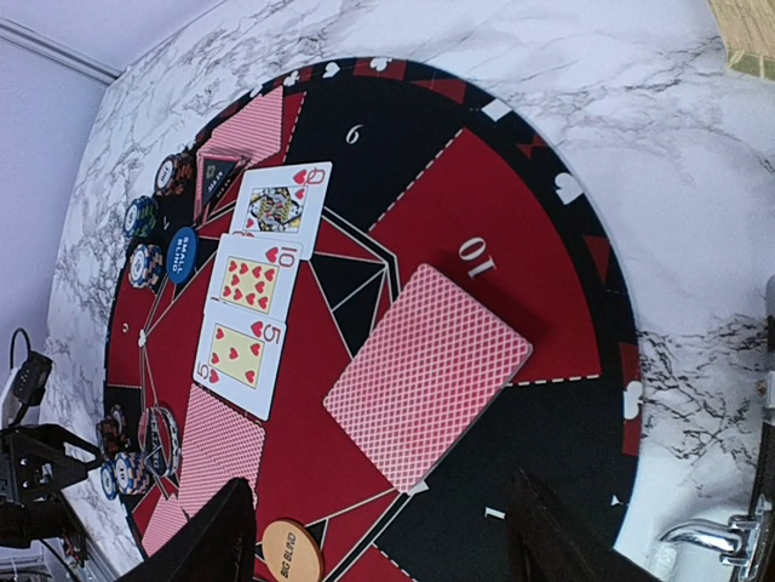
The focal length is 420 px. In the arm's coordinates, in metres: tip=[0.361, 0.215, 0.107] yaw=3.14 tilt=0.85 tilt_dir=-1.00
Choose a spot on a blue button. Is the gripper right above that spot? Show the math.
Blue button: pixel (182, 254)
Where the gripper would land: (491, 445)
Offset right in the picture ≈ -0.244 m
Offset up in the picture ≈ 0.132 m
Picture right, in the arm's axes = (cos(yaw), sin(yaw)) = (cos(3.14), sin(3.14)) = (-1.000, 0.002)
Picture up, in the arm's axes = (-sin(yaw), cos(yaw)) = (-0.002, -1.000)
Move = offset right * picture right + offset up * picture up = -0.244 * (-1.000, 0.002) + 0.132 * (-0.002, -1.000) = (0.244, -0.132) m
New position = tip + move = (0.361, 0.215) + (0.244, -0.132) = (0.605, 0.083) m
Length of the move = sqrt(0.244^2 + (-0.132)^2) = 0.277 m
Lined up (within 0.02 m)? 0.277 >= 0.02, so no
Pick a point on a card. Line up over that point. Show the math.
Card: pixel (240, 344)
Where the gripper would land: (491, 445)
Offset right in the picture ≈ -0.166 m
Offset up in the picture ≈ 0.055 m
Picture right, in the arm's axes = (cos(yaw), sin(yaw)) = (cos(3.14), sin(3.14)) = (-1.000, 0.002)
Picture up, in the arm's axes = (-sin(yaw), cos(yaw)) = (-0.002, -1.000)
Move = offset right * picture right + offset up * picture up = -0.166 * (-1.000, 0.002) + 0.055 * (-0.002, -1.000) = (0.166, -0.055) m
New position = tip + move = (0.361, 0.215) + (0.166, -0.055) = (0.527, 0.160) m
Length of the move = sqrt(0.166^2 + (-0.055)^2) = 0.175 m
Lined up to begin with (within 0.02 m)? 0.175 >= 0.02, so no
